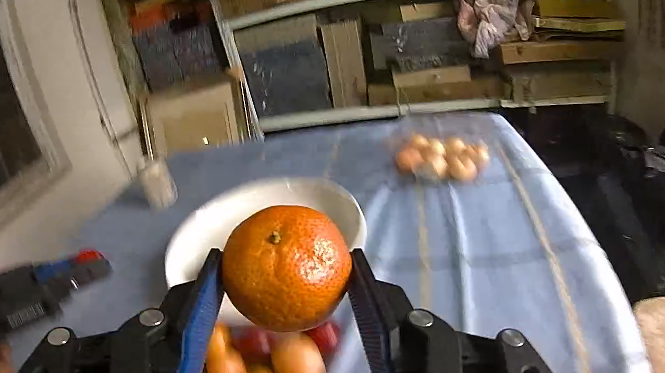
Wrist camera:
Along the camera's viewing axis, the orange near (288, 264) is 0.098m out.
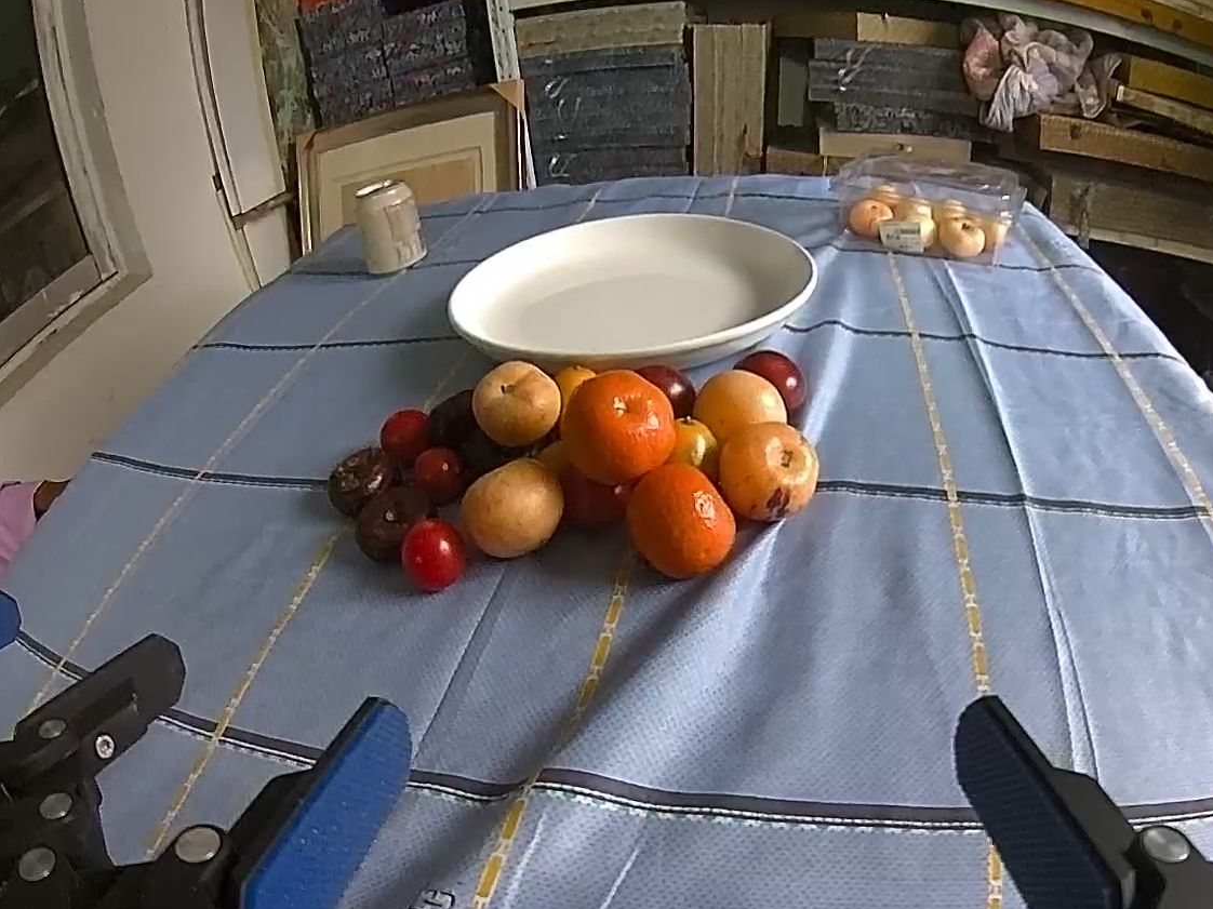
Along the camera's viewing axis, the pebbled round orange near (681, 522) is 0.258m out.
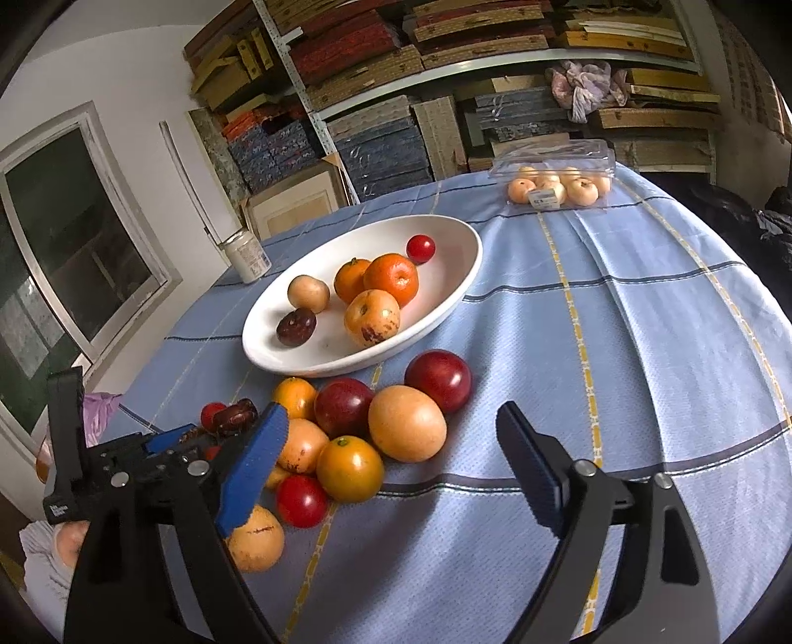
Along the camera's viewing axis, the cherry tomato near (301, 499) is 0.145m out.
